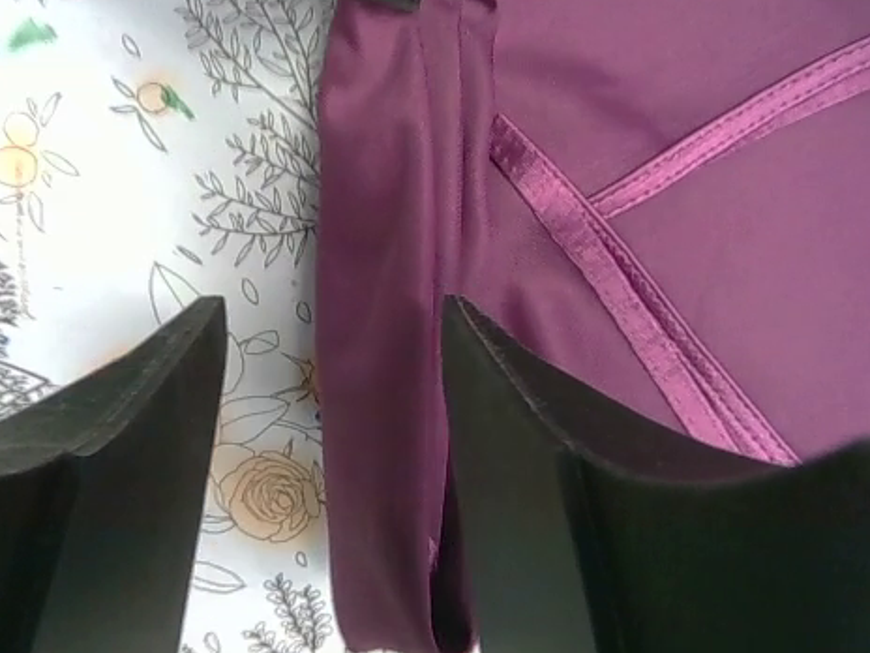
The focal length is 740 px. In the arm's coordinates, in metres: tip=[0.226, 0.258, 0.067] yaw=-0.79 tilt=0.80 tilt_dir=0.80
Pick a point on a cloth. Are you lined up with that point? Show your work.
Cloth: at (644, 132)
Spot straight below the gripper: (335, 288)
Error right in the image ≈ 0.080 m
Error up in the image ≈ 0.039 m
Image right, in the arm's axes = (cos(yaw), sin(yaw)) = (cos(-0.79), sin(-0.79)) = (0.704, -0.710)
Image up, in the arm's axes = (-sin(yaw), cos(yaw)) = (0.710, 0.704)
Move = error right · image right + error up · image up = 0.080 · (0.704, -0.710) + 0.039 · (0.710, 0.704) = (0.084, -0.029) m
New position = tip + move = (0.226, 0.258) + (0.084, -0.029) = (0.310, 0.229) m
Length of the move = √(0.084² + (-0.029)²) = 0.089 m
Lined up (within 0.02 m)? 0.089 ≥ 0.02, so no
